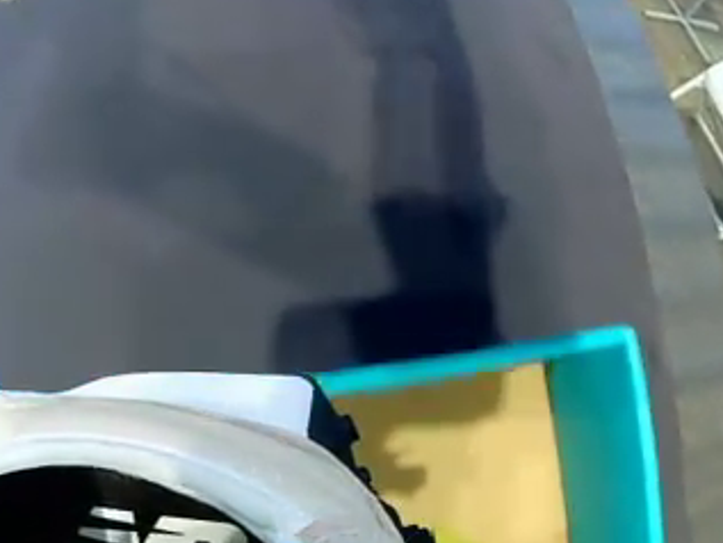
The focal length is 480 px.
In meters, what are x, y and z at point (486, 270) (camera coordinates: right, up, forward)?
(0.108, 0.002, 0.408)

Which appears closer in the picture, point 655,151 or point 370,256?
point 370,256

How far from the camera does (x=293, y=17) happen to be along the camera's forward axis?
48.4 centimetres

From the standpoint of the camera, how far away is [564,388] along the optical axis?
34.7cm

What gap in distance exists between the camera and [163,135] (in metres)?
0.445

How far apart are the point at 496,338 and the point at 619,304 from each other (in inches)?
5.06

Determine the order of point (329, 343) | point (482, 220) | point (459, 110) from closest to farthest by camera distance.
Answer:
1. point (329, 343)
2. point (482, 220)
3. point (459, 110)

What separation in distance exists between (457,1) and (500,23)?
5.7cm

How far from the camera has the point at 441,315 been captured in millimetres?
398

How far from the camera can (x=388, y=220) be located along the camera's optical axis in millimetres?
420

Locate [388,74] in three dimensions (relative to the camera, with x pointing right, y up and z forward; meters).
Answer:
(0.024, 0.202, 0.461)

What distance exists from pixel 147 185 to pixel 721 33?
7.724ft

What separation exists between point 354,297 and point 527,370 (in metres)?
0.158

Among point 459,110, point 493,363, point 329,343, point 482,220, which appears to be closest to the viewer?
point 493,363

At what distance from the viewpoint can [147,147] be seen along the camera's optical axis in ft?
1.449

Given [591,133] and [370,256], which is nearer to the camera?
[370,256]

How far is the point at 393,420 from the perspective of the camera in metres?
0.370

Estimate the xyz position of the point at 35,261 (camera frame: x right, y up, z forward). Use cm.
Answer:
(-33.4, 2.4, 41.3)

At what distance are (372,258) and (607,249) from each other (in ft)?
0.729

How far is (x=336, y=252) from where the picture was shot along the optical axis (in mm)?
412

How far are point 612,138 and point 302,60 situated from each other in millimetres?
331

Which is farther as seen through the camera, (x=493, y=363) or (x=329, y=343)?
(x=329, y=343)

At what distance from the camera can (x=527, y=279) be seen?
1.334 feet
